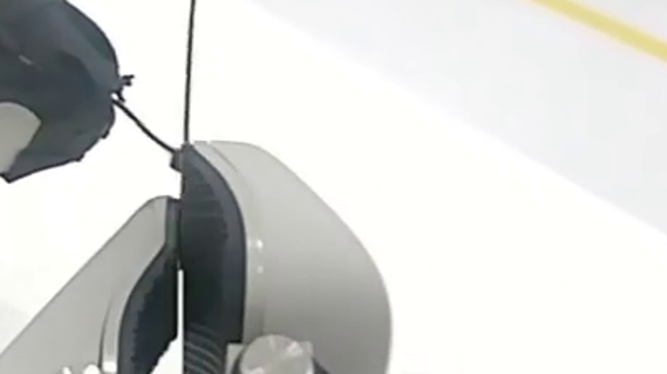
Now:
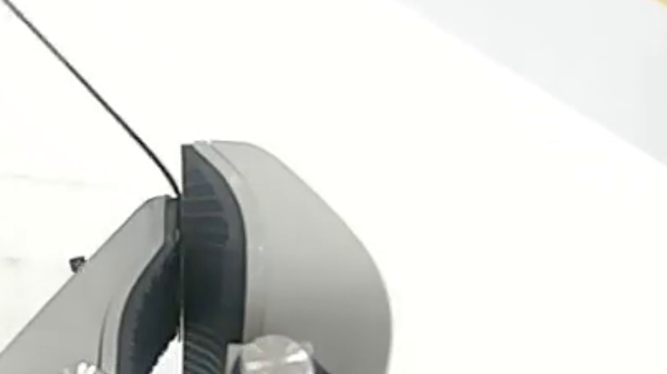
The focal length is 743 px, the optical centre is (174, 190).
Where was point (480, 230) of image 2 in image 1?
out of view
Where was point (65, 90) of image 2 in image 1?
hidden
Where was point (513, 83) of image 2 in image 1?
[654, 239]
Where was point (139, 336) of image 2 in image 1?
on the gripper
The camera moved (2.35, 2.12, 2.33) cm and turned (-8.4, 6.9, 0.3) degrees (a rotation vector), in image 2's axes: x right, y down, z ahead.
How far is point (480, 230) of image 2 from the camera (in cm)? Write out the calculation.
Same point in image 1: out of view, so can't triangulate
Depth by eye ≈ 30.8 cm
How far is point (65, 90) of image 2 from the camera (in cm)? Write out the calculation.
Same point in image 1: hidden, so can't triangulate
Depth by eye ≈ 31.9 cm
